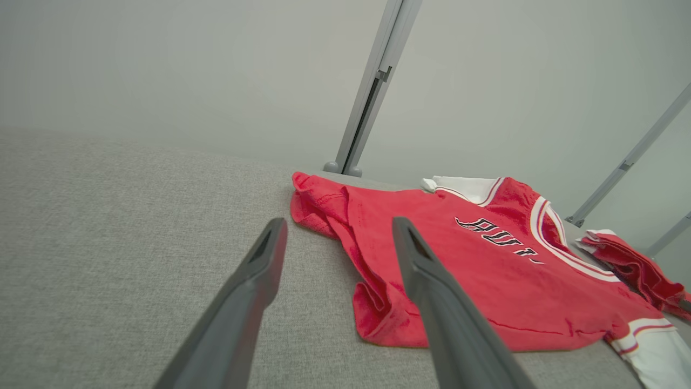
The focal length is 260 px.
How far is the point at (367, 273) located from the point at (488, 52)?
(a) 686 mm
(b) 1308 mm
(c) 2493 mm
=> a
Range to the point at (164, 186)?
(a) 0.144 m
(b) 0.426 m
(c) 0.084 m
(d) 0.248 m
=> d
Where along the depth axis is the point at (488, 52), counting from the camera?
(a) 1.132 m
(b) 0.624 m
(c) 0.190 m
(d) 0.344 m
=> b
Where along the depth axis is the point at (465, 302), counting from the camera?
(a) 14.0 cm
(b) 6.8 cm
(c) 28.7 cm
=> b
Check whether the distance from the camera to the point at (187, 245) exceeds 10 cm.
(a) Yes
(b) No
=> a
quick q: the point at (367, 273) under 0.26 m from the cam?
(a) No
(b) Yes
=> b
